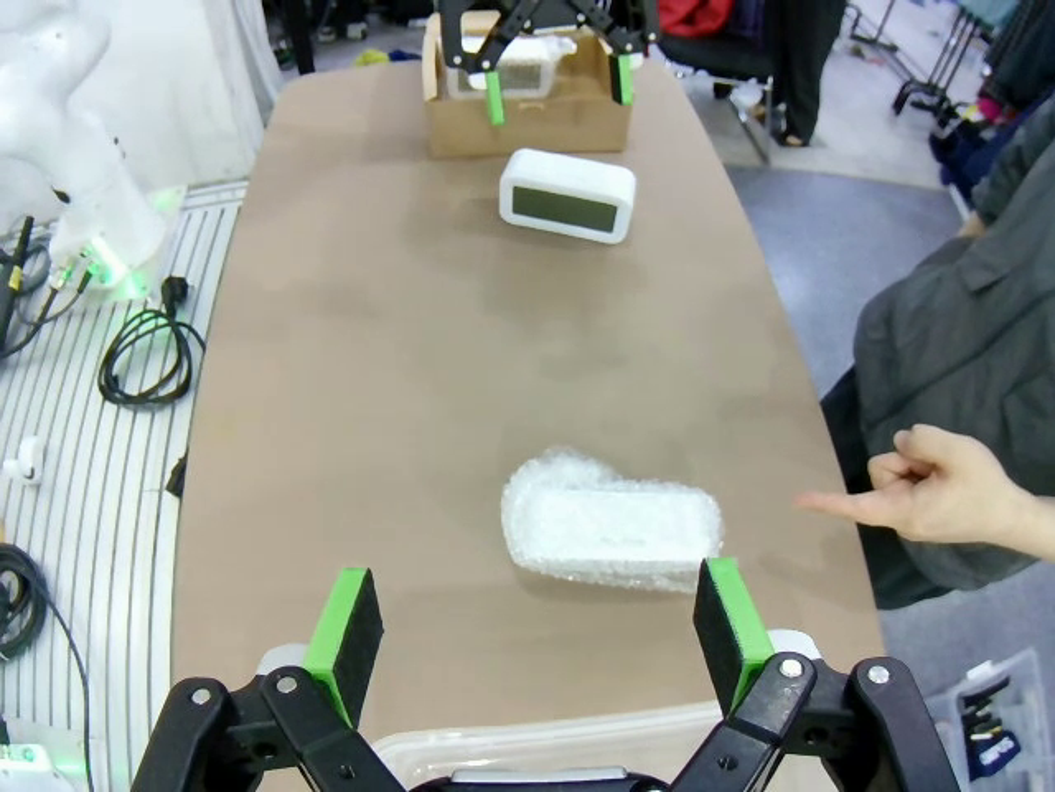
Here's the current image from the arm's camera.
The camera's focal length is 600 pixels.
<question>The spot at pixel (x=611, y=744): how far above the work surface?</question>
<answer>1.3in.</answer>
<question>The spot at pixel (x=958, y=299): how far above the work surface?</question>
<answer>4.1in.</answer>
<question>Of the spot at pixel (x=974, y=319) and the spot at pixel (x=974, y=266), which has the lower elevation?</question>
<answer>The spot at pixel (x=974, y=319).</answer>
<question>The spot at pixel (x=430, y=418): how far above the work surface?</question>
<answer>0.0in.</answer>
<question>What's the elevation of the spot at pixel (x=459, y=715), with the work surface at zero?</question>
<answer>0.0in.</answer>
